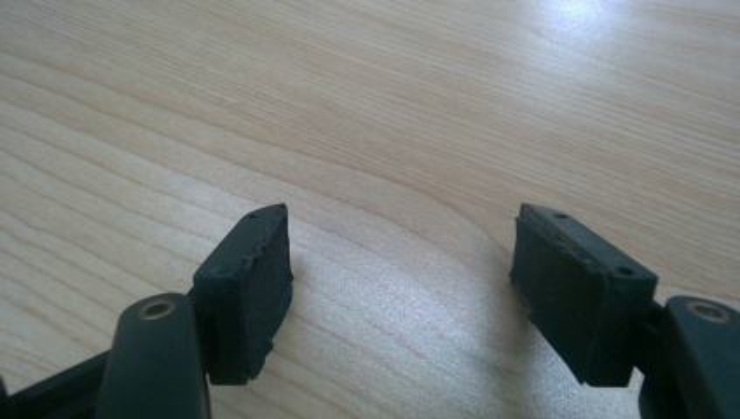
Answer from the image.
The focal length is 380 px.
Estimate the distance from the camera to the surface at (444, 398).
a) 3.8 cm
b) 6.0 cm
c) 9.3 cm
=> c) 9.3 cm
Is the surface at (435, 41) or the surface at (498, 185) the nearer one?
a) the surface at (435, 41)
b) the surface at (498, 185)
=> b) the surface at (498, 185)
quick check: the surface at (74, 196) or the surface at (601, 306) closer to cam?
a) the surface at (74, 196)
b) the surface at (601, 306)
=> b) the surface at (601, 306)
